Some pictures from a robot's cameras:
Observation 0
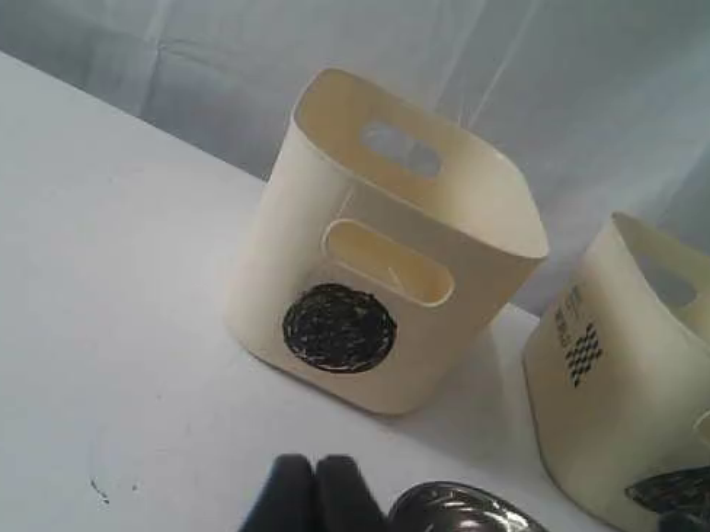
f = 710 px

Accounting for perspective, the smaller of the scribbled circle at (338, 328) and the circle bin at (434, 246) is the scribbled circle.
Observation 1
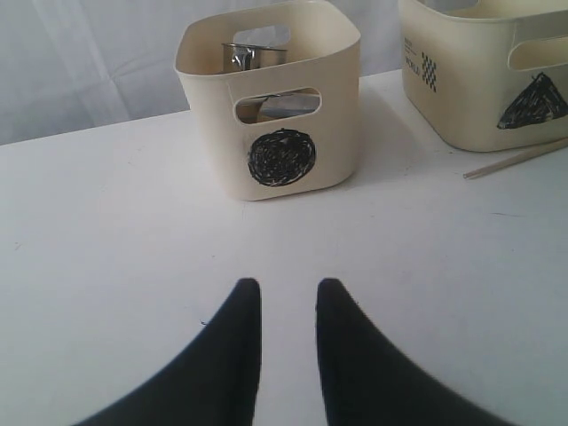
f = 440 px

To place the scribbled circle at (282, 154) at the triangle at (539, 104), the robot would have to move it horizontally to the right in the image.
